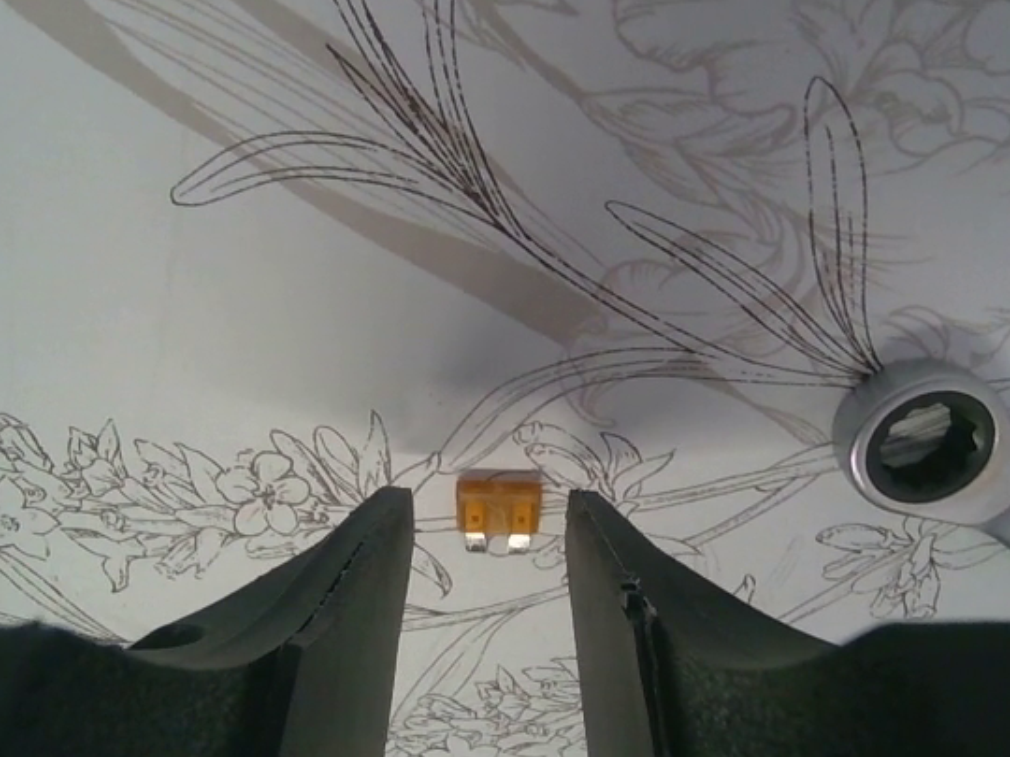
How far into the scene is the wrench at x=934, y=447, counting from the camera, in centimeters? 15.9 cm.
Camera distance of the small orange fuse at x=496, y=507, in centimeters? 16.5 cm.
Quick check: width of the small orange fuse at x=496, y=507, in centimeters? 1.9 cm.
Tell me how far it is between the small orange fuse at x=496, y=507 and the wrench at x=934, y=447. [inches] 3.8 in.
